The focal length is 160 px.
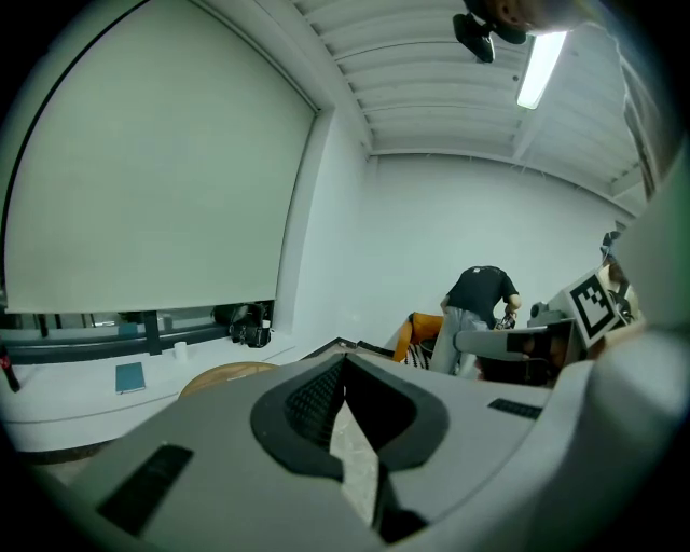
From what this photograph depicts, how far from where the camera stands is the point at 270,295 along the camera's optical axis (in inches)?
49.39

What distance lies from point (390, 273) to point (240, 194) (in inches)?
67.66

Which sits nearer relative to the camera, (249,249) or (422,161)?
(249,249)

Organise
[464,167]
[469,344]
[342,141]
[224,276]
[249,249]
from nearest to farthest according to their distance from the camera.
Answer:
[469,344]
[224,276]
[249,249]
[342,141]
[464,167]

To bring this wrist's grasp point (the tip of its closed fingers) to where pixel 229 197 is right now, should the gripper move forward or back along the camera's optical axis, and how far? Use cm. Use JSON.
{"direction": "forward", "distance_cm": 70.5}

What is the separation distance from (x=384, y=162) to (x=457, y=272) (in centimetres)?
176.6

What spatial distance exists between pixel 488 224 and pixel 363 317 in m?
1.943

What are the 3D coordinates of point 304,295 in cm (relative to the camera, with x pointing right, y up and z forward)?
(-33.1, -17.2, 135.5)

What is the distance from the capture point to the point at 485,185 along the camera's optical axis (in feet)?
4.884

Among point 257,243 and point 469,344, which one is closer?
point 469,344

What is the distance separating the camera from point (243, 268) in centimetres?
100.1

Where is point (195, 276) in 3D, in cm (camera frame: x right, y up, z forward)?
(-82.2, -0.4, 72.4)

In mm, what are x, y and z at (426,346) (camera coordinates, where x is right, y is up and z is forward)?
(757, -650, 1331)

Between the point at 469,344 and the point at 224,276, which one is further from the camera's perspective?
the point at 224,276

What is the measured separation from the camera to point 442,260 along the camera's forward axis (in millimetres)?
1736

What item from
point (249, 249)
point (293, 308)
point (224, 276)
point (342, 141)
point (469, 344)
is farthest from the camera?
point (342, 141)

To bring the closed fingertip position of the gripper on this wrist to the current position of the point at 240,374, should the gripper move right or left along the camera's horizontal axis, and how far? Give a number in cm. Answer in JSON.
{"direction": "left", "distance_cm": 53.3}

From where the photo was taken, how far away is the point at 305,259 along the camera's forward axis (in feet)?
4.236

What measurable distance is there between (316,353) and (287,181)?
1718mm

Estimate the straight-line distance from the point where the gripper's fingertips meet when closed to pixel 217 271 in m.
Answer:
1.064

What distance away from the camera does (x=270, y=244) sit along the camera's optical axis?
117.3 centimetres

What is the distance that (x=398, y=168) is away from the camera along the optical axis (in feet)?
6.324

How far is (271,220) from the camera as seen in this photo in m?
1.139

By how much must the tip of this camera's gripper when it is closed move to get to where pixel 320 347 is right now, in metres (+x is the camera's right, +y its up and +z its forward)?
(-0.269, -0.772, 1.658)

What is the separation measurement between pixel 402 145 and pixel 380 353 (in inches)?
109.47

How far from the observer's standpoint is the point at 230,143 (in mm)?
705

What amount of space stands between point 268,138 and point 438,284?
84.71 inches
